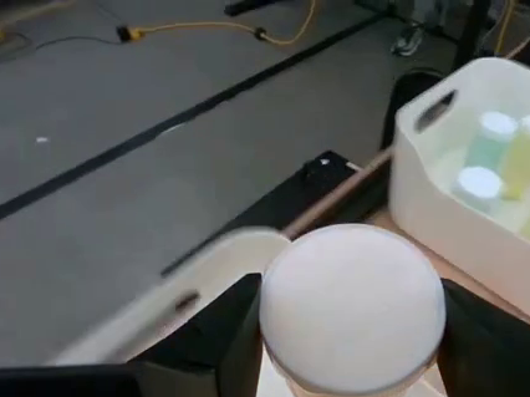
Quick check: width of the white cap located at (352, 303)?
0.041 metres.
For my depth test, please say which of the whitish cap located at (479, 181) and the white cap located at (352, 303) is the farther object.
The whitish cap.
